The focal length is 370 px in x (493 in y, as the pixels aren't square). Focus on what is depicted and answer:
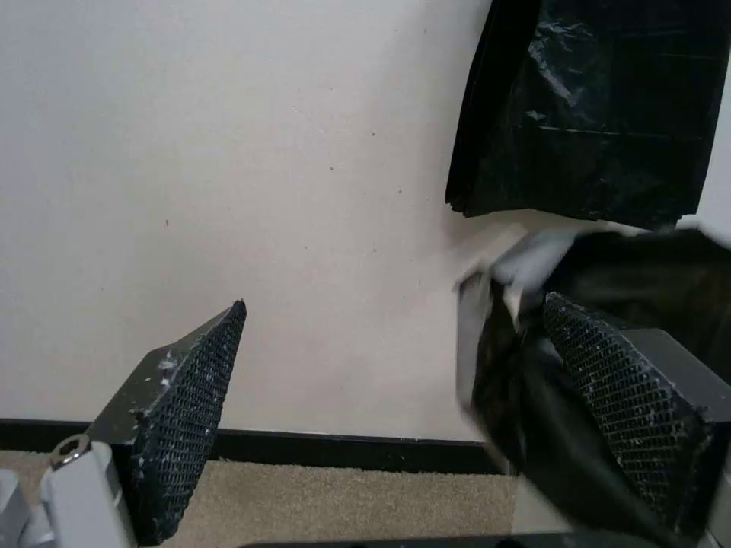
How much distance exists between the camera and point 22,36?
0.50m

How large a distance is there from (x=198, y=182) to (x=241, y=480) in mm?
404

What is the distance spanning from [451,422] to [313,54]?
51.5cm

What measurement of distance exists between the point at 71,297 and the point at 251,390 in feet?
1.03

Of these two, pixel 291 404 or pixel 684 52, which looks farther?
pixel 291 404

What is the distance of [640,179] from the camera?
1.557ft

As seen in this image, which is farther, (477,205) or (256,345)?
(256,345)

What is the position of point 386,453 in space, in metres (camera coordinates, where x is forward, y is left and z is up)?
(0.695, -0.039, -0.246)

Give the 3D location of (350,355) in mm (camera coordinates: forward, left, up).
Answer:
(642, 26, -100)

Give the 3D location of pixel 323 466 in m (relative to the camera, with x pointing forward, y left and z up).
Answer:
(0.704, 0.080, -0.268)

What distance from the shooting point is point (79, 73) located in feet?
1.69

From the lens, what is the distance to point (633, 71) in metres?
0.44

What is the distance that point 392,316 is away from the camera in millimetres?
621

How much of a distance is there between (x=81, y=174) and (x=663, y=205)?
2.679ft

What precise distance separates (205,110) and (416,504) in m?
0.59

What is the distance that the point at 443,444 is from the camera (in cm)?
68.9

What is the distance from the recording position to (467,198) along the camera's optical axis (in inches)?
20.16

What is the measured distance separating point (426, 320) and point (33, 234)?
0.63m

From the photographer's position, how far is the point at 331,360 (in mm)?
644

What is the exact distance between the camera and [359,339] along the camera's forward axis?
63.3 centimetres

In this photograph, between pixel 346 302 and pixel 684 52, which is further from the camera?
pixel 346 302
